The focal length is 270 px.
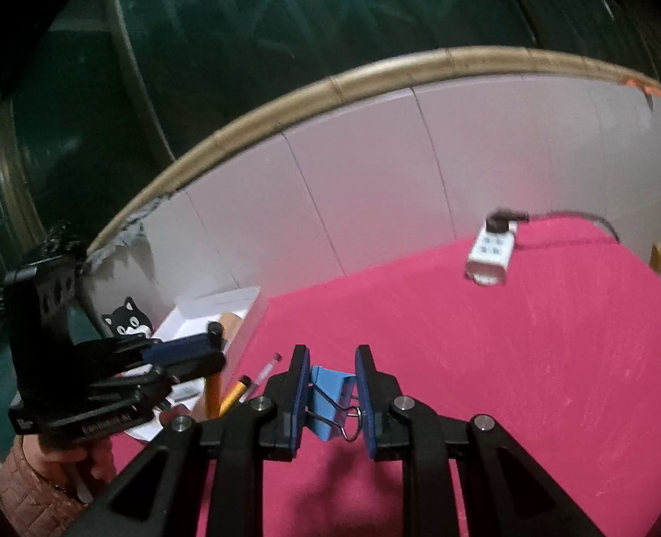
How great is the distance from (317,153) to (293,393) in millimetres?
343

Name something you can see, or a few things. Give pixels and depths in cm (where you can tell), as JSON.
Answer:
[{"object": "blue binder clip", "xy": [330, 397], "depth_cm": 10.8}, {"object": "quilted brown sleeve", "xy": [27, 501]}]

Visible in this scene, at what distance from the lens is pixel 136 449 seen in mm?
242

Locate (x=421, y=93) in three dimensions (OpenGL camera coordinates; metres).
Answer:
(0.126, 0.247, -0.298)

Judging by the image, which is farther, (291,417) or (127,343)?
(127,343)

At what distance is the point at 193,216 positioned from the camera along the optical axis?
41.8cm

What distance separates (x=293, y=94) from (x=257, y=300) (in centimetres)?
33.9

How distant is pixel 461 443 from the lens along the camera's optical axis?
59 millimetres

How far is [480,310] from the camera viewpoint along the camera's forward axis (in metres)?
0.260

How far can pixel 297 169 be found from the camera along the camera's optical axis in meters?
0.371

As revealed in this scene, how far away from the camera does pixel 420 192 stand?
36.8 cm

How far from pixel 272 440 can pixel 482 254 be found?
0.314 m

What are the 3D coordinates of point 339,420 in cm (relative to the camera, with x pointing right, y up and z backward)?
(0.4, -6.6, -10.3)

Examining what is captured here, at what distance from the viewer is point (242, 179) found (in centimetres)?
38.2

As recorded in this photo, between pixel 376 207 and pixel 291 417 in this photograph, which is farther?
pixel 376 207

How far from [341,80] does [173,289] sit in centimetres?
51.6

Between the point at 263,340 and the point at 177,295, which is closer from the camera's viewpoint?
the point at 263,340

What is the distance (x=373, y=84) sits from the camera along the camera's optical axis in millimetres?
333
